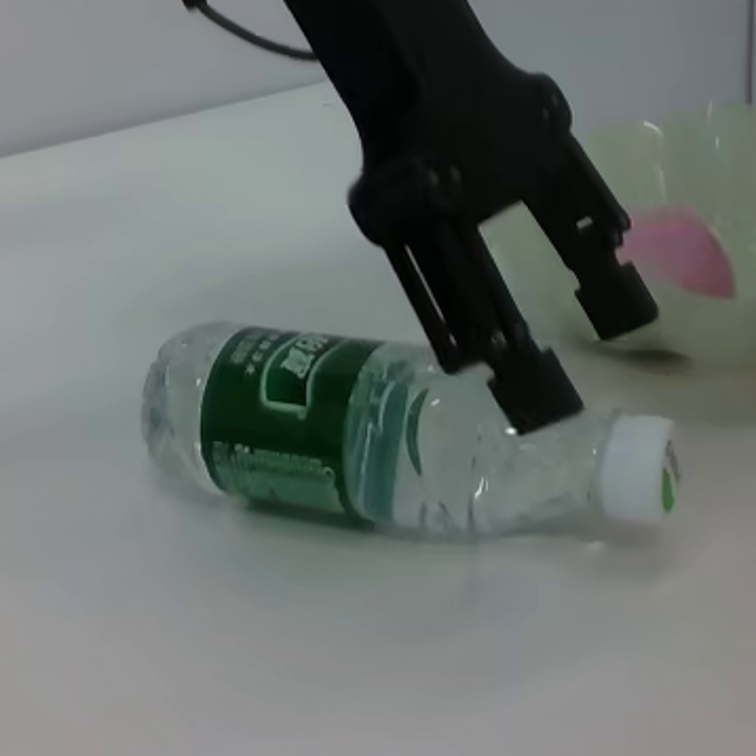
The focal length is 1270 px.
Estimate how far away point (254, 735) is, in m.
0.346
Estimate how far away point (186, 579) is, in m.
0.415
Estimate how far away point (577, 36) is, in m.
0.772
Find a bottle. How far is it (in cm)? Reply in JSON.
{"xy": [349, 431], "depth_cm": 40.0}
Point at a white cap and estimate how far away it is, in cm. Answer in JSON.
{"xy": [640, 476], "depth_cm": 38.0}
